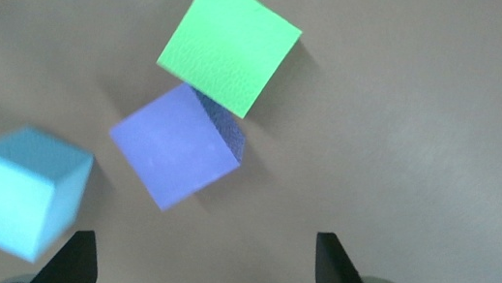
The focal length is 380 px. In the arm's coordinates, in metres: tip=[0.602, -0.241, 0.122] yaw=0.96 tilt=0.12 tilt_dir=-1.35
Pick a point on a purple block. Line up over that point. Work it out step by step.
Purple block: at (182, 141)
Spot straight below the gripper: (229, 162)
Offset right in the picture: about -0.024 m
Offset up in the picture: about 0.032 m
Picture right, in the arm's axes = (cos(yaw), sin(yaw)) = (cos(0.96), sin(0.96)) = (0.574, 0.819)
Picture up, in the arm's axes = (-sin(yaw), cos(yaw)) = (-0.819, 0.574)
Move = offset right * picture right + offset up * picture up = -0.024 * (0.574, 0.819) + 0.032 * (-0.819, 0.574) = (-0.040, -0.001) m
Target = tip + move = (0.602, -0.241) + (-0.040, -0.001) = (0.562, -0.242) m
Length of the move = sqrt((-0.040)^2 + (-0.001)^2) = 0.040 m
Lined up already (within 0.02 m)? 0.040 >= 0.02, so no
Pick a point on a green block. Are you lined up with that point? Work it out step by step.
Green block: at (229, 44)
Spot straight below the gripper: (229, 162)
Offset right in the picture: about 0.007 m
Offset up in the picture: about 0.090 m
Picture right, in the arm's axes = (cos(yaw), sin(yaw)) = (cos(0.96), sin(0.96)) = (0.574, 0.819)
Picture up, in the arm's axes = (-sin(yaw), cos(yaw)) = (-0.819, 0.574)
Move = offset right * picture right + offset up * picture up = 0.007 * (0.574, 0.819) + 0.090 * (-0.819, 0.574) = (-0.070, 0.057) m
Target = tip + move = (0.602, -0.241) + (-0.070, 0.057) = (0.532, -0.184) m
Length of the move = sqrt((-0.070)^2 + 0.057^2) = 0.090 m
Lined up (within 0.02 m)? 0.090 >= 0.02, so no
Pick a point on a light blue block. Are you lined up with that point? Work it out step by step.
Light blue block: at (25, 180)
Spot straight below the gripper: (229, 162)
Offset right in the picture: about -0.127 m
Offset up in the picture: about 0.006 m, after correcting for the viewing angle (in raw pixels, the point is below the landing spot)
Picture right, in the arm's axes = (cos(yaw), sin(yaw)) = (cos(0.96), sin(0.96)) = (0.574, 0.819)
Picture up, in the arm's axes = (-sin(yaw), cos(yaw)) = (-0.819, 0.574)
Move = offset right * picture right + offset up * picture up = -0.127 * (0.574, 0.819) + 0.006 * (-0.819, 0.574) = (-0.078, -0.101) m
Target = tip + move = (0.602, -0.241) + (-0.078, -0.101) = (0.524, -0.342) m
Length of the move = sqrt((-0.078)^2 + (-0.101)^2) = 0.128 m
Lined up (within 0.02 m)? 0.128 >= 0.02, so no
